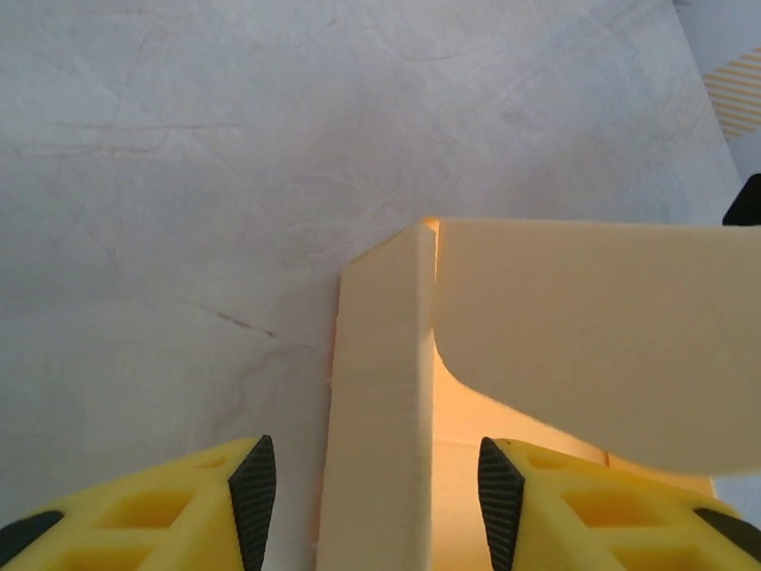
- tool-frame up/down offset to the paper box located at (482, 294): 27 mm up
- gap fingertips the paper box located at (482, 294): 41 mm
